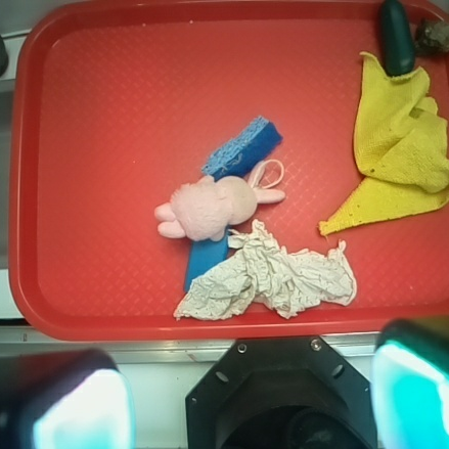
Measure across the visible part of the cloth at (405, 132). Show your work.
Real size ≈ 13.8 cm
Endpoints: (384, 220), (422, 67)
Size in the image = √((422 - 384)² + (220 - 67)²) = 158 px
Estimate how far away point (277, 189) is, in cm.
28.0
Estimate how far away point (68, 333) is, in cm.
26.4
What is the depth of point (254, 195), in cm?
26.3
